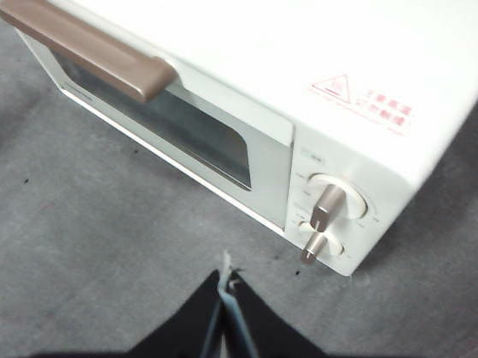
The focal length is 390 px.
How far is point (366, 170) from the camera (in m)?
0.183
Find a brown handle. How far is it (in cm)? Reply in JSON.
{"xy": [86, 51], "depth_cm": 22.5}
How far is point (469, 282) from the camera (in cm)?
34.1
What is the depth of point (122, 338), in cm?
34.5
